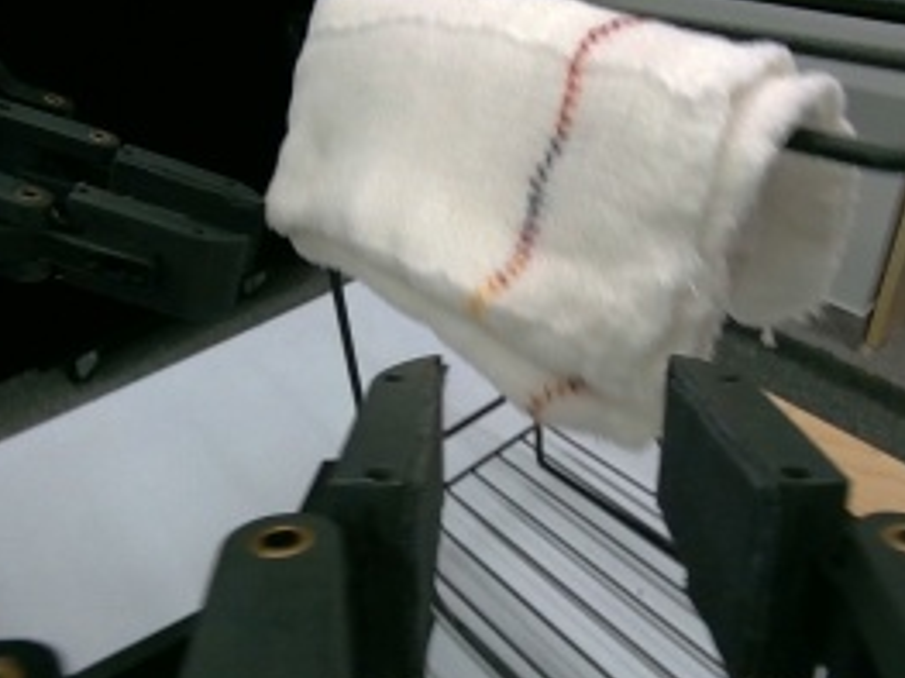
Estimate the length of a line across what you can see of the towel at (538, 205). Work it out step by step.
Actual size: about 13.1 cm
Opposite edges: (284, 145), (833, 275)
Size in the image = sqrt((833 - 284)^2 + (275 - 145)^2) = 564 px
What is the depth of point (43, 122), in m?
0.202
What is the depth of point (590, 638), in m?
0.347
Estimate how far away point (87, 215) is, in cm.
17.3
